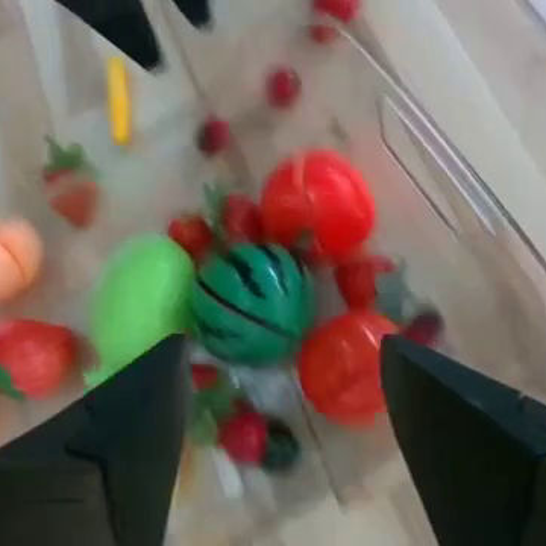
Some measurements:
### How far forward, along the gripper's axis, is the lime-green fruit at <140, 301> from the tips of the jaws?
A) 0.069 m
B) 0.128 m
B) 0.128 m

### Does the extended centerline of the gripper come within 0.05 m of the striped watermelon at <252, 301>?
A) No
B) Yes
B) Yes

### How far forward, along the gripper's axis, is the striped watermelon at <252, 301> from the tips of the jaws?
A) 0.103 m
B) 0.024 m
C) 0.050 m
A) 0.103 m

### Left or right: where is the lime-green fruit at <140, 301> relative to the jaws?
A) left
B) right
A) left

